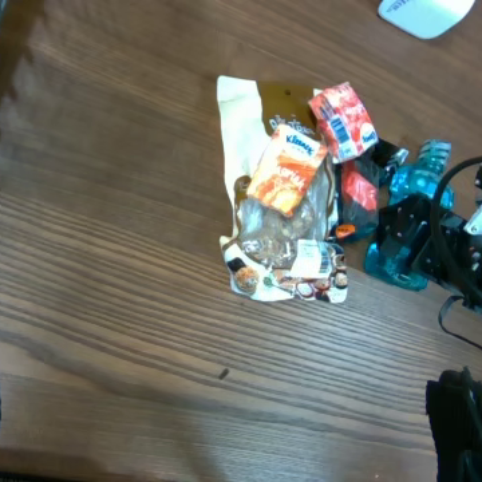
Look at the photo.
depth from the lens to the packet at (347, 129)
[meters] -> 0.431 m.
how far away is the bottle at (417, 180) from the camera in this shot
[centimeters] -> 47.9 cm.
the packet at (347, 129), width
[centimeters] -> 5.2 cm.
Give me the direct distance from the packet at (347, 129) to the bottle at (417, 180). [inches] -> 4.4 in.
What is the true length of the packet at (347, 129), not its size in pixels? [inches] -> 2.9 in.
